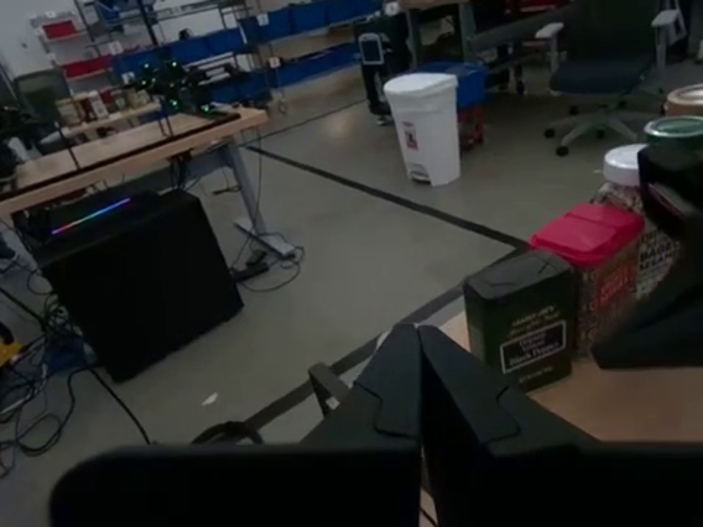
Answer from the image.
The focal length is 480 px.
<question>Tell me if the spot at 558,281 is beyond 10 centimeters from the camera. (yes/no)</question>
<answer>Yes.</answer>
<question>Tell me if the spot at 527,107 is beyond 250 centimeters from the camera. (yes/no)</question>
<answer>Yes.</answer>
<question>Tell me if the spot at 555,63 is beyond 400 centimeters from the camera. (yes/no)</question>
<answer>No.</answer>
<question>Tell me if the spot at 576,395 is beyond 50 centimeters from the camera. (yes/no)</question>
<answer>No.</answer>
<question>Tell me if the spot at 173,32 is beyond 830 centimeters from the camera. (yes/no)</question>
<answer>No.</answer>
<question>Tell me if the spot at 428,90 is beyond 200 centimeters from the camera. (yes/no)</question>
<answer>Yes.</answer>
